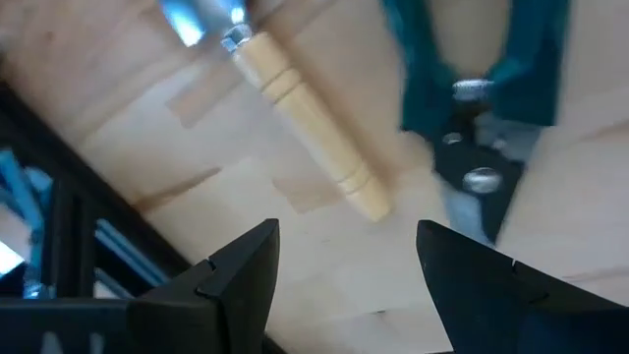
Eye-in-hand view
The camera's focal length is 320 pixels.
### Should someone push the trowel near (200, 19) rightward, as the camera sees it, to bring it within the gripper's reach?
yes

### Poking the trowel so it moves toward the image's vertical centre line: left or right side?
left

